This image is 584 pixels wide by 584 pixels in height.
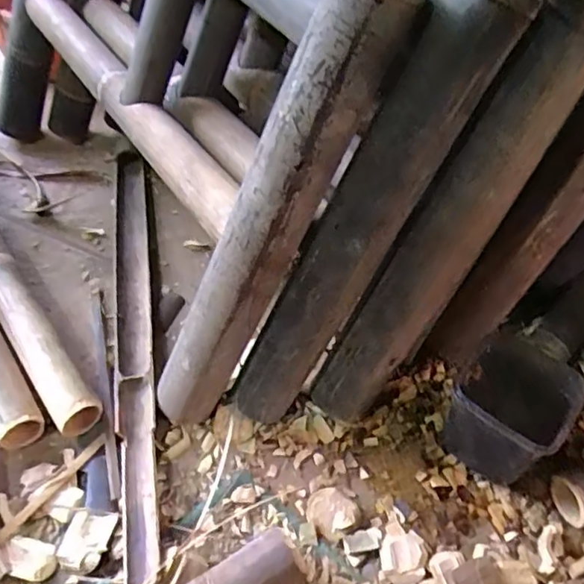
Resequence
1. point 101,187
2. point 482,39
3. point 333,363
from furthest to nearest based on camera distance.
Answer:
point 101,187 > point 333,363 > point 482,39

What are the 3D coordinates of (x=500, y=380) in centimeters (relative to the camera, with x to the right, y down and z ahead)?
(21.8, 9.2, 62.0)

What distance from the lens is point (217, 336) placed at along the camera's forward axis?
595 millimetres

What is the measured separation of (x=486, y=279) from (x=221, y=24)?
0.427 meters

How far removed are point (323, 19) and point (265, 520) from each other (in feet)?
1.585

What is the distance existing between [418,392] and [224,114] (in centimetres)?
40.9

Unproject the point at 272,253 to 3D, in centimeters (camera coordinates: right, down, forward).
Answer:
(-1.8, -3.5, 53.5)

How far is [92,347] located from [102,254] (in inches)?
6.22

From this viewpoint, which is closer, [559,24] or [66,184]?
[559,24]

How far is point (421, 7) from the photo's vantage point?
0.439 m

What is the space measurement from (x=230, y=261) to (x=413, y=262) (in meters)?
0.176

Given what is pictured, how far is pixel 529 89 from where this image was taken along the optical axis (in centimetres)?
46.7

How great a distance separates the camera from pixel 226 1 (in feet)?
2.118

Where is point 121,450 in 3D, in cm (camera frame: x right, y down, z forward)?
(-18.6, 17.3, 64.7)

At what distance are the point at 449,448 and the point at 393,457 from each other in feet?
0.210

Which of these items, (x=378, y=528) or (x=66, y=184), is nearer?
(x=378, y=528)

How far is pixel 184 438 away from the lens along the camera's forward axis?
2.205 feet

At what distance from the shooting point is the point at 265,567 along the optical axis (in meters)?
0.543

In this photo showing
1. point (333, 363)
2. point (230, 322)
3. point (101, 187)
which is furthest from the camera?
point (101, 187)

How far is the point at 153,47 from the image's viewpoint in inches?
28.00

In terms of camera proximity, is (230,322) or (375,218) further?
(230,322)

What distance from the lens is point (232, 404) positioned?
0.691m

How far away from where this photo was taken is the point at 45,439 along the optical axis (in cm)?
65.8
